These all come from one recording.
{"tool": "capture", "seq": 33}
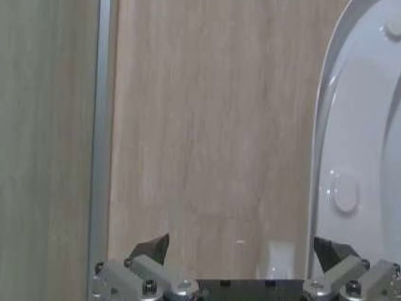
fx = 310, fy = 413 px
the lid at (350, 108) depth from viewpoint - 394 millimeters
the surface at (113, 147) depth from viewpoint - 706 millimeters
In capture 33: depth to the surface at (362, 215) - 352 millimeters
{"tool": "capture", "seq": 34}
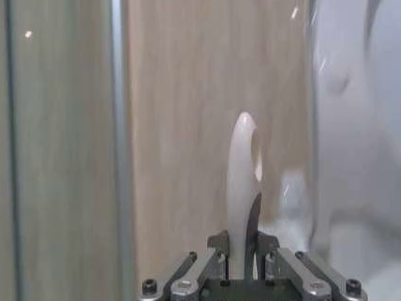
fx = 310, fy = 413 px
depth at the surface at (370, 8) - 509 millimeters
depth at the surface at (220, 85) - 781 millimeters
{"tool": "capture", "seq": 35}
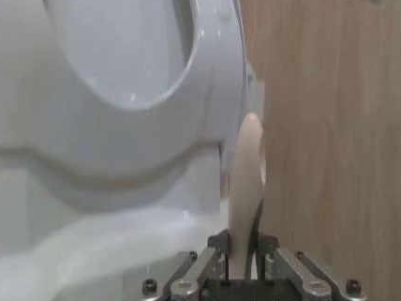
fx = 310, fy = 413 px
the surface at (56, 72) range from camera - 314 millimeters
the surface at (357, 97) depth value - 613 millimeters
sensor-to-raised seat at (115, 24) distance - 438 millimeters
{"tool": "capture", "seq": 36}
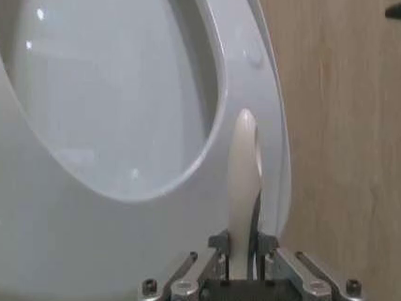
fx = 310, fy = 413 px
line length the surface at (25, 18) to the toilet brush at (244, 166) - 230 millimeters
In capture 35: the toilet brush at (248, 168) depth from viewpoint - 184 millimeters
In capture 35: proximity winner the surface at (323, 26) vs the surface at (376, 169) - the surface at (376, 169)
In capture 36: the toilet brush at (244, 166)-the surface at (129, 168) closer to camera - the toilet brush at (244, 166)
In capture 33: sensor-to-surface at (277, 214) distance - 681 millimeters
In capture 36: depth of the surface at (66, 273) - 204 millimeters
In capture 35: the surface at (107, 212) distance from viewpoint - 351 millimeters
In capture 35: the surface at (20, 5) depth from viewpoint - 306 millimeters
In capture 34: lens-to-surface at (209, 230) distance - 757 millimeters
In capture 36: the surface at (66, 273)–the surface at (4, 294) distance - 32 millimeters
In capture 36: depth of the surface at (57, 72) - 296 millimeters
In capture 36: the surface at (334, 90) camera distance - 619 millimeters
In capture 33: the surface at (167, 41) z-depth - 701 millimeters
